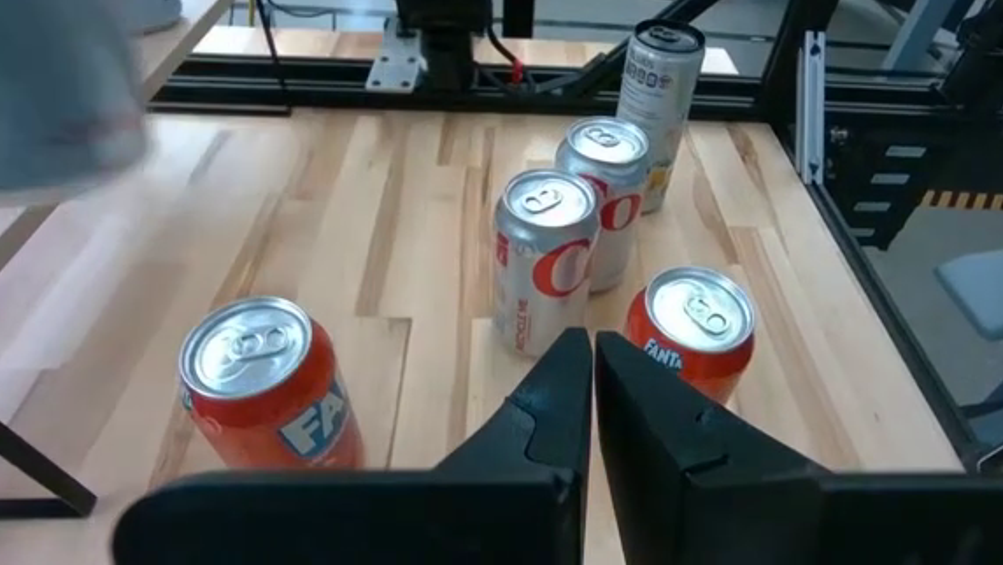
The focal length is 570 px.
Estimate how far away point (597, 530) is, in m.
0.318
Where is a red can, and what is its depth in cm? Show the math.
Pixel: (690, 318)
Edge pixels: (647, 288), (750, 359)
Apparent span = √((750 − 647)² + (359 − 288)²) = 125 px
True span ≈ 5.9 cm
Distance from the camera = focal length × true span / apparent span = 570 × 5.9 / 125 = 26.9 cm
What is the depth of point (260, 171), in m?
0.521
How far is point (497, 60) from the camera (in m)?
0.674
